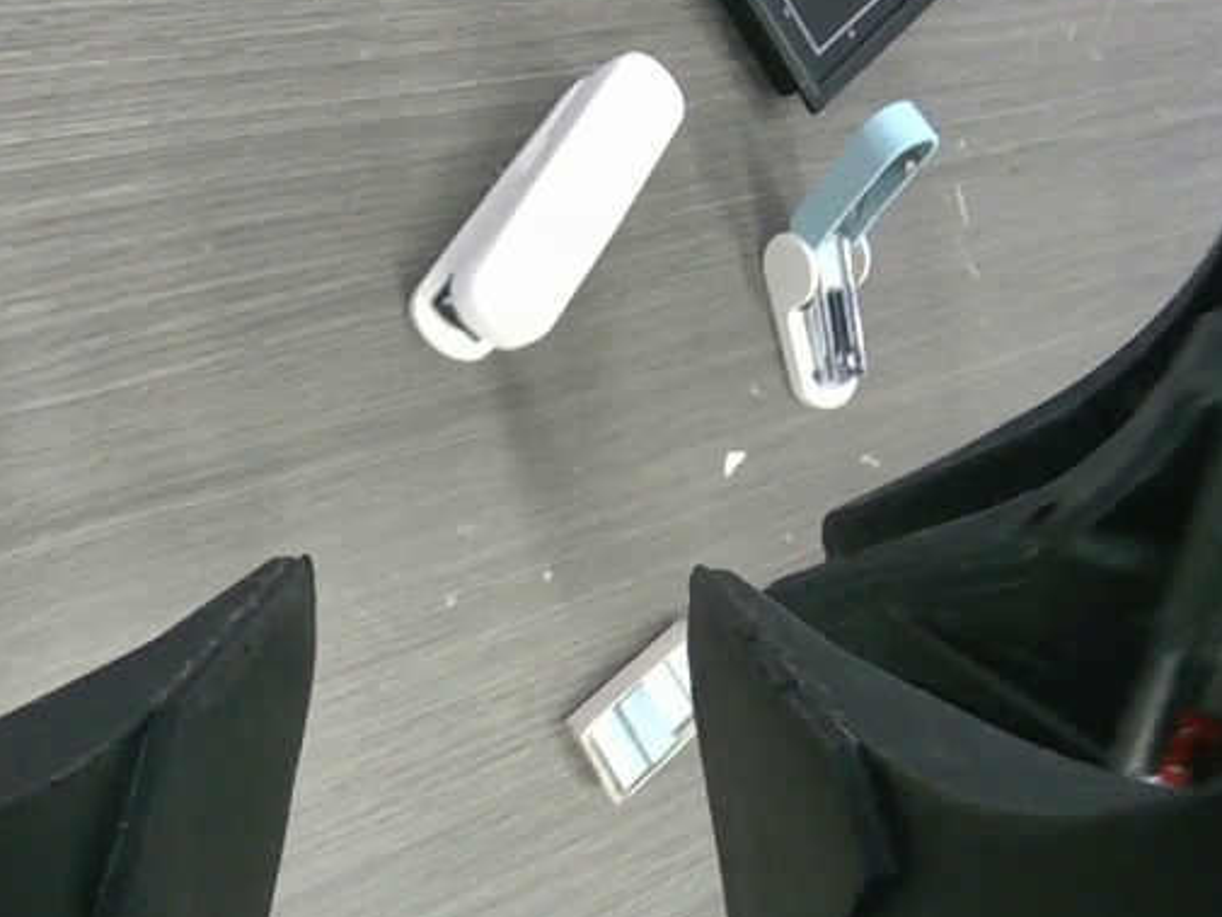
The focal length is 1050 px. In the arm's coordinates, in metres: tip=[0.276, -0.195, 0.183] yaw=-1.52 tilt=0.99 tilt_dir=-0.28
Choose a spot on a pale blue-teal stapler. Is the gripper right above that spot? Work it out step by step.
Pale blue-teal stapler: at (819, 255)
Where the gripper would land: (246, 535)
Gap right in the image ≈ 0.188 m
Gap up in the image ≈ 0.094 m
Image right, in the arm's axes = (cos(yaw), sin(yaw)) = (cos(-1.52), sin(-1.52)) = (0.051, -0.999)
Image up, in the arm's axes = (-sin(yaw), cos(yaw)) = (0.999, 0.051)
Move = gap right · image right + gap up · image up = 0.188 · (0.051, -0.999) + 0.094 · (0.999, 0.051) = (0.103, -0.183) m
Goal = tip + move = (0.276, -0.195) + (0.103, -0.183) = (0.379, -0.378) m
Length of the move = √(0.103² + (-0.183)²) = 0.210 m
Lined up (within 0.02 m)? 0.210 ≥ 0.02, so no
